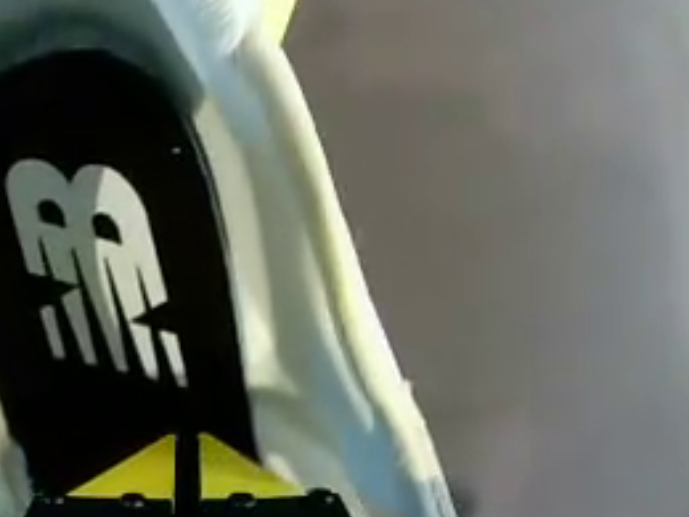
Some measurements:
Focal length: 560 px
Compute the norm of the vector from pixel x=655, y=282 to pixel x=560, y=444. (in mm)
96 mm

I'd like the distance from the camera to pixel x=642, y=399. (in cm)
26.9 cm

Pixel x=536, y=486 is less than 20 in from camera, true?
yes

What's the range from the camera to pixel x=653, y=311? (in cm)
26.3 cm

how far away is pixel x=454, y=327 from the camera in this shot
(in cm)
20.2 cm

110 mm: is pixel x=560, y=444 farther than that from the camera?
yes

